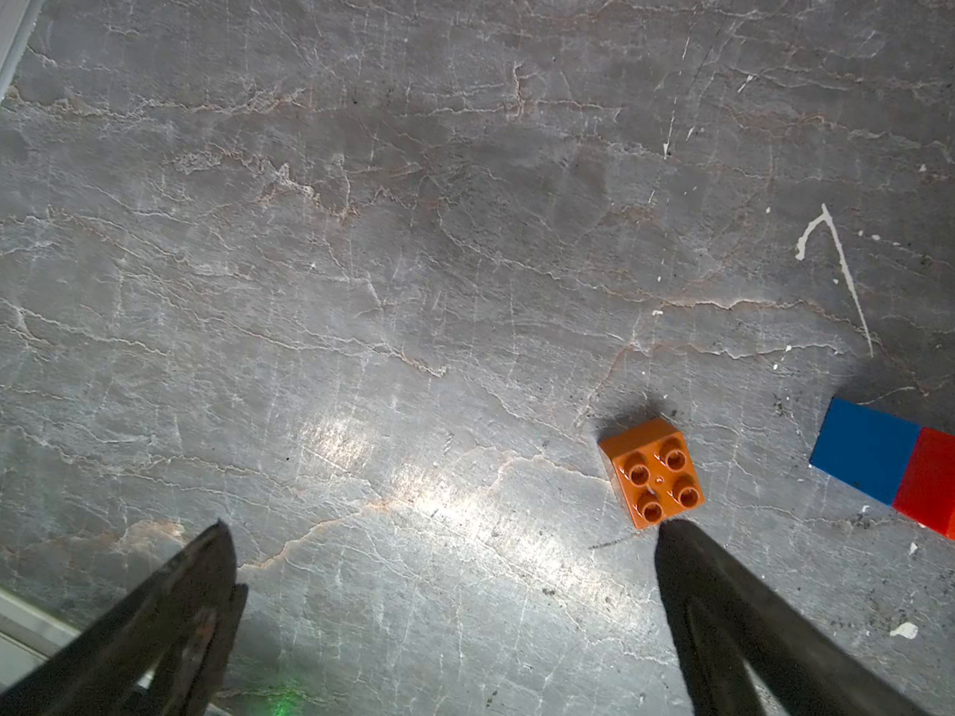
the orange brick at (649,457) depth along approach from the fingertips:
7.7cm.
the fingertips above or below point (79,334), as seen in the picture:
Below.
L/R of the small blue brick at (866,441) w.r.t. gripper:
Right.
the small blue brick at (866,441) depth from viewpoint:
18.0cm.
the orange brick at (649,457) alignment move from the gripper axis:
8.3cm to the right; 4.7cm down.
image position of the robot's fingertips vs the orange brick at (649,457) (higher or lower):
Lower.
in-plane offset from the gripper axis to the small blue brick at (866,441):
17.0cm to the right; 3.8cm down.
